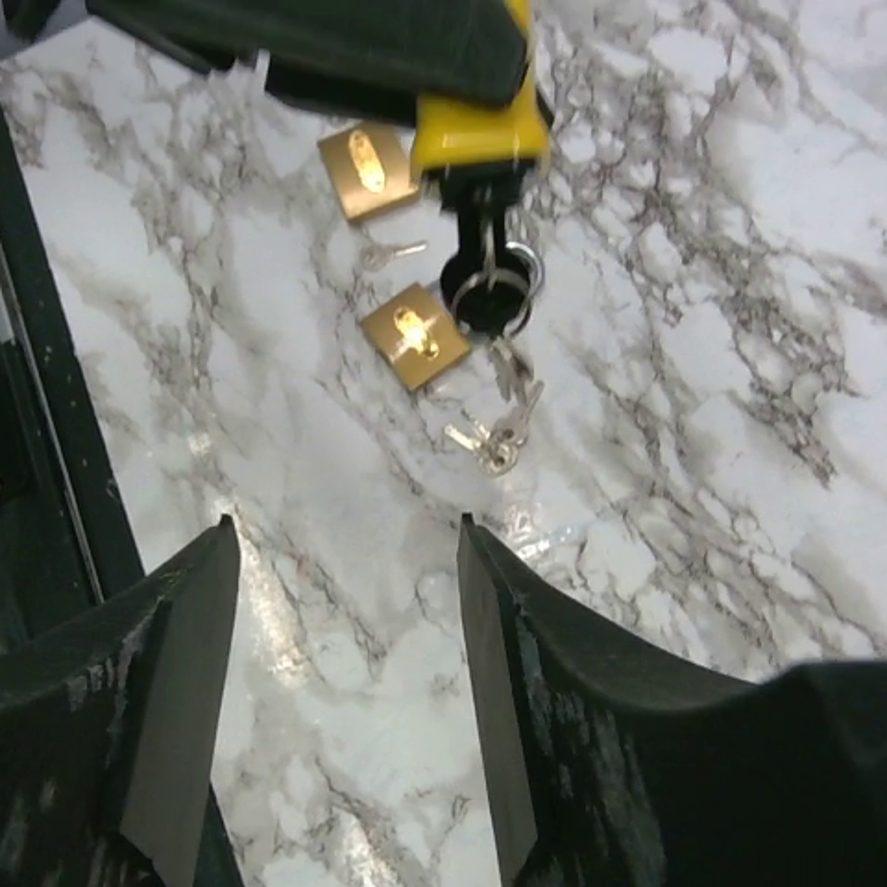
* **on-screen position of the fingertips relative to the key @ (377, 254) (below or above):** below
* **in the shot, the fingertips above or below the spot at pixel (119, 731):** above
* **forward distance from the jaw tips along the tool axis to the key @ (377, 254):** 318 mm
